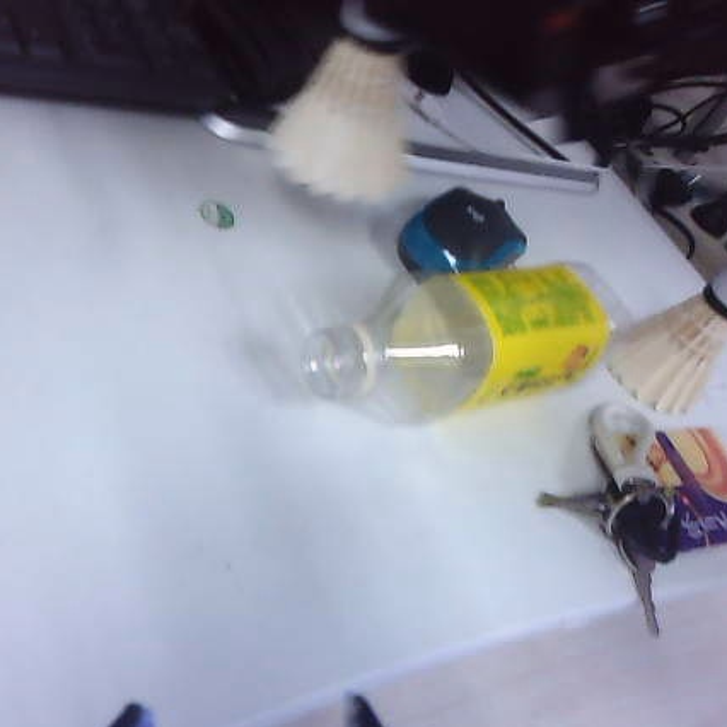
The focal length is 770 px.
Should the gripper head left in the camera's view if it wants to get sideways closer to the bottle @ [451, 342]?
no
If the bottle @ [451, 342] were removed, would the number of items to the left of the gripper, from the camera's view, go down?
no
